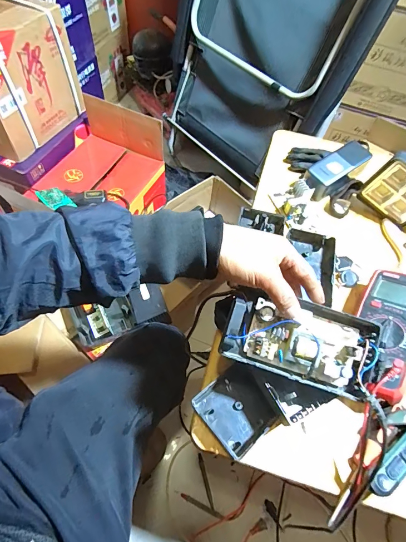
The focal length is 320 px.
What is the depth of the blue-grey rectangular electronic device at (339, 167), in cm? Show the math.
Endpoints: (311, 187), (365, 142)
Real size ~ 13.5 cm
Size in the image = sqrt((365 - 311)**2 + (187 - 142)**2) = 70 px
Distance from the camera = focal length * real size / size in the image = 320 * 13.5 / 70 = 61.7 cm
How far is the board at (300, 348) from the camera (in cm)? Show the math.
Endpoints: (228, 316), (380, 367)
Real size ~ 18.3 cm
Size in the image = sqrt((380 - 228)**2 + (367 - 316)**2) = 160 px
Distance from the camera = focal length * real size / size in the image = 320 * 18.3 / 160 = 36.6 cm
